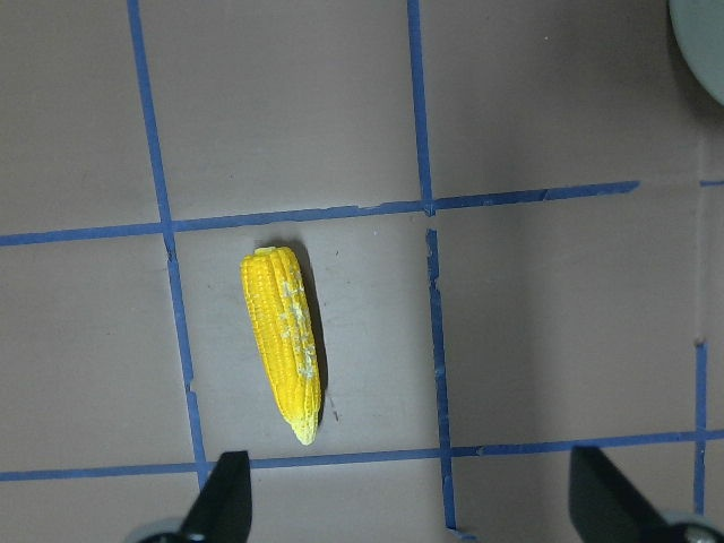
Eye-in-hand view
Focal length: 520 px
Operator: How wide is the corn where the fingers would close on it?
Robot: About 0.047 metres across.
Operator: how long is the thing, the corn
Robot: Estimated 0.185 metres.
